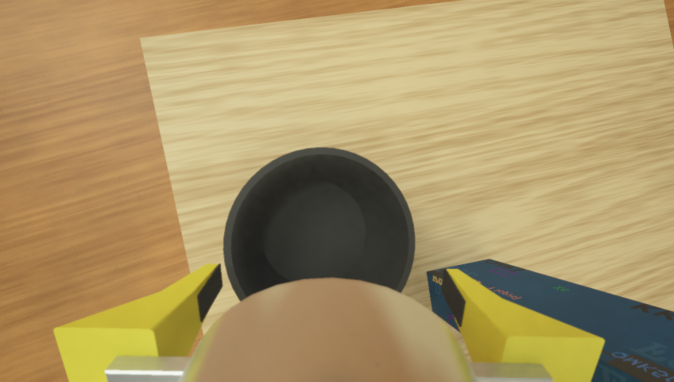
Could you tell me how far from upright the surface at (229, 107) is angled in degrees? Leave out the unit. 90
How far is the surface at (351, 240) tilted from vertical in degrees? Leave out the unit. 90
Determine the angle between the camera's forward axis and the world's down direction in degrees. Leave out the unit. 10
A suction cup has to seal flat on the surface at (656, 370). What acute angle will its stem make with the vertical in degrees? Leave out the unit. 90
